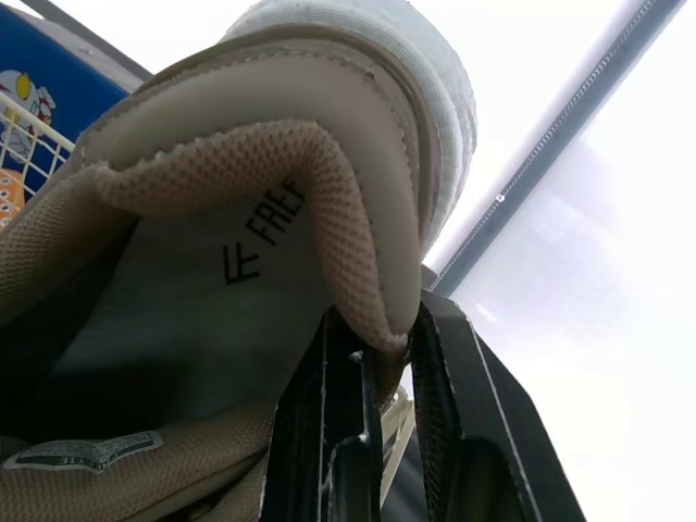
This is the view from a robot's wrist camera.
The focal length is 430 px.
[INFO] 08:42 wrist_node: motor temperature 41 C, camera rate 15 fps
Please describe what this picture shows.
A black gripper pinches the heel of a tan shoe with printed lettering on its insole, with a blue item and a white basket at the left and a bright white background.
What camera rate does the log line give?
15 fps
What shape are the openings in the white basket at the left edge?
They are roughly four-sided gaps in a grid.
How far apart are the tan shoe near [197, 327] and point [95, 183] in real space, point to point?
About 5.2 cm
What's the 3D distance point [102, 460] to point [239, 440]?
About 2.6 cm
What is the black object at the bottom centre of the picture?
It is the gripper, with its jaws closed on the edge of something.
